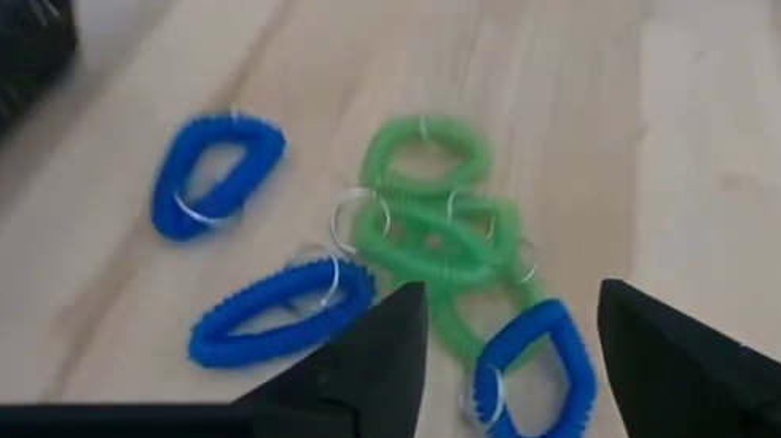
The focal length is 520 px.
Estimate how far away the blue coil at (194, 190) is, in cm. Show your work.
Actual span ≈ 5.8 cm
Edges: (162, 234), (251, 116)
Span in the image = √((251 - 162)² + (234 - 116)²) = 148 px
Depth = focal length × actual span / span in the image = 520 × 5.8 / 148 = 20.4 cm
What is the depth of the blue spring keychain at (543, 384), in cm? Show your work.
Actual span ≈ 4.7 cm
Edges: (475, 419), (591, 361)
Span in the image = √((591 - 475)² + (419 - 361)²) = 130 px
Depth = focal length × actual span / span in the image = 520 × 4.7 / 130 = 18.8 cm
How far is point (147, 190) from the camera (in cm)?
19.4
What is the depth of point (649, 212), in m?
0.243
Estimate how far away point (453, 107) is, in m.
0.246
